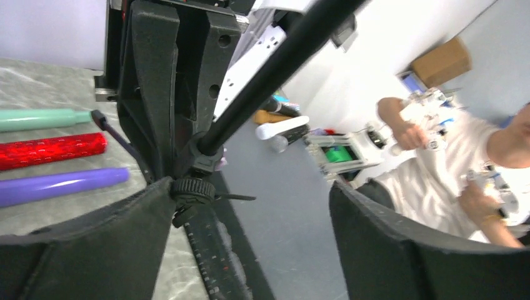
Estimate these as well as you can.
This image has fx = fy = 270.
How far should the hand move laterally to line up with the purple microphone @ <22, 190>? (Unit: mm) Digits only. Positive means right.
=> -324
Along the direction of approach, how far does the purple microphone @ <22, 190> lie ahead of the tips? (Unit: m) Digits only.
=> 0.104
